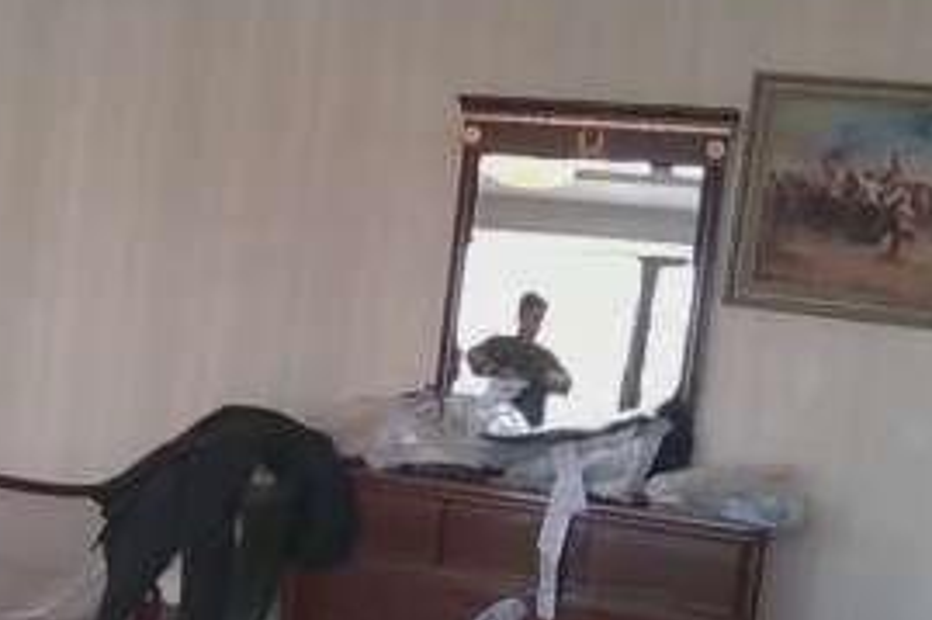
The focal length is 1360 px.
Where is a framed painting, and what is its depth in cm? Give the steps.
Location: (899, 202)
Opposite edges: (894, 320), (921, 89)
Apparent size = √((921 - 894)² + (320 - 89)²) = 233 px
Physical size ≈ 59.1 cm
Distance from the camera = focal length · physical size / apparent size = 1360 · 59.1 / 233 = 345.0 cm
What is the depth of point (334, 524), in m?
3.40
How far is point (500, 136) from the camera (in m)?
3.75
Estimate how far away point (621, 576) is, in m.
3.23
